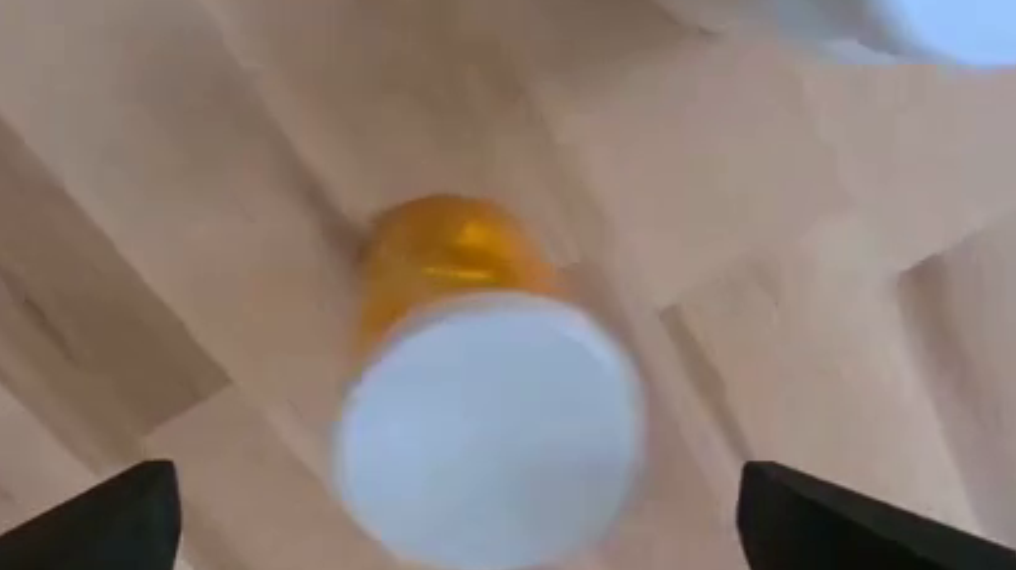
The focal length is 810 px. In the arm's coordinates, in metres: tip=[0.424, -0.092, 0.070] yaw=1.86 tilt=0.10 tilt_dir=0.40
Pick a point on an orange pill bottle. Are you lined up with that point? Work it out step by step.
Orange pill bottle: at (484, 390)
Going straight down, the gripper lands at: (462, 452)
Gap right in the picture ≈ 0.002 m
Gap up in the picture ≈ 0.011 m
Picture right, in the arm's axes = (cos(yaw), sin(yaw)) = (cos(1.86), sin(1.86)) = (-0.285, 0.958)
Picture up, in the arm's axes = (-sin(yaw), cos(yaw)) = (-0.958, -0.285)
Move = gap right · picture right + gap up · picture up = 0.002 · (-0.285, 0.958) + 0.011 · (-0.958, -0.285) = (-0.011, -0.001) m
New position = tip + move = (0.424, -0.092) + (-0.011, -0.001) = (0.413, -0.093) m
Length of the move = √((-0.011)² + (-0.001)²) = 0.011 m
Lined up (within 0.02 m)? 0.011 < 0.02, so yes
